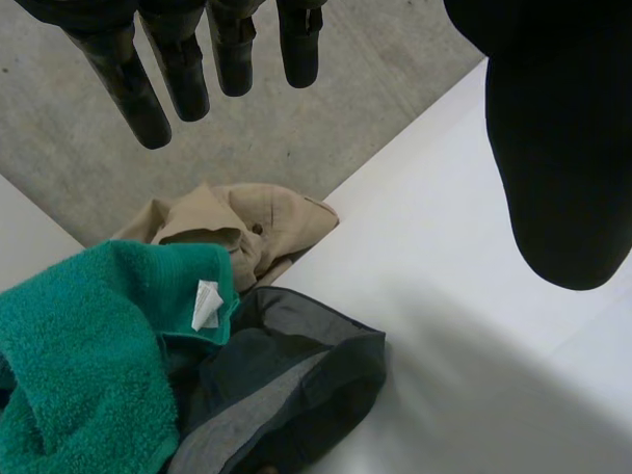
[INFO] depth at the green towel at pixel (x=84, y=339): 23 cm
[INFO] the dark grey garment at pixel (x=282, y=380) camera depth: 21 cm
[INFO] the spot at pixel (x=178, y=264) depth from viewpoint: 36 cm
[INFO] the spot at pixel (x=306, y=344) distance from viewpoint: 24 cm
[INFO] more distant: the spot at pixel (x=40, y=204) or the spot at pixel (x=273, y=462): the spot at pixel (x=40, y=204)
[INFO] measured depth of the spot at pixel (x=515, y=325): 23 cm
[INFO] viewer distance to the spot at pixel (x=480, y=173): 39 cm
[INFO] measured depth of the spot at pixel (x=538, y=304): 23 cm
